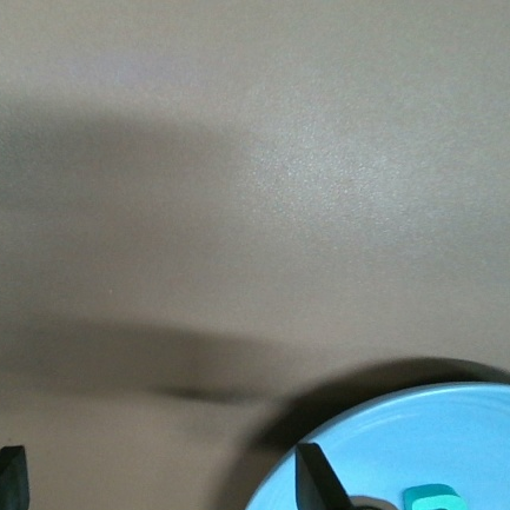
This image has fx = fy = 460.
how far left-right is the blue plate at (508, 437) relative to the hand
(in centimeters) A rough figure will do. Estimate: 16 centimeters right.
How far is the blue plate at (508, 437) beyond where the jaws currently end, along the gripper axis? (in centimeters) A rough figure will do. The blue plate at (508, 437): 4 centimeters.
